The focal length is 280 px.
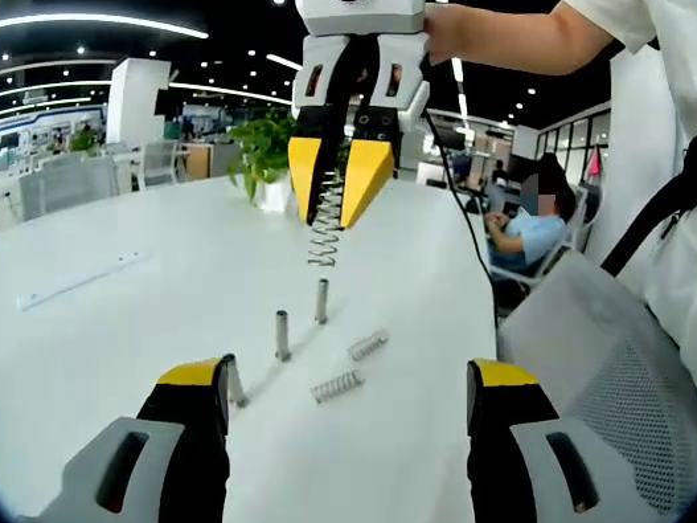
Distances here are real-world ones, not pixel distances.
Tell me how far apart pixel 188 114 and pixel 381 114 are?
702.4cm

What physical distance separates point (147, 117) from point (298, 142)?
19.864ft

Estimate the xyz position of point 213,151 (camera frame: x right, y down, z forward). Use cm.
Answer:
(-227.2, -182.7, 407.1)

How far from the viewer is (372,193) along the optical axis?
144 mm

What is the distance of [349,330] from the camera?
1.119 ft

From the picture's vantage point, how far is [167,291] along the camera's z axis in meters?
0.343

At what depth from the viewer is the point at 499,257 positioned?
104.8cm

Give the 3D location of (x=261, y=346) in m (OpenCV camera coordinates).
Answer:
(-0.096, 0.095, 0.291)

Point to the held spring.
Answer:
(326, 232)

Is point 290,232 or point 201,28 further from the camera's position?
point 201,28

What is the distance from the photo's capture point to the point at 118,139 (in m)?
3.625

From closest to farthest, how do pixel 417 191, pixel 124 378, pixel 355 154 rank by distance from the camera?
pixel 355 154, pixel 124 378, pixel 417 191

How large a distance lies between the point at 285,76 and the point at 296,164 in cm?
669.9

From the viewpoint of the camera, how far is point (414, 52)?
128 mm

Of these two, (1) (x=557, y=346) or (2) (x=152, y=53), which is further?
(2) (x=152, y=53)

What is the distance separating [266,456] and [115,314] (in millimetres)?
270

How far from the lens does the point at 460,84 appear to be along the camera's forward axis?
4.378m

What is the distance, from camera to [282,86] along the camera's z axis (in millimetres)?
5479
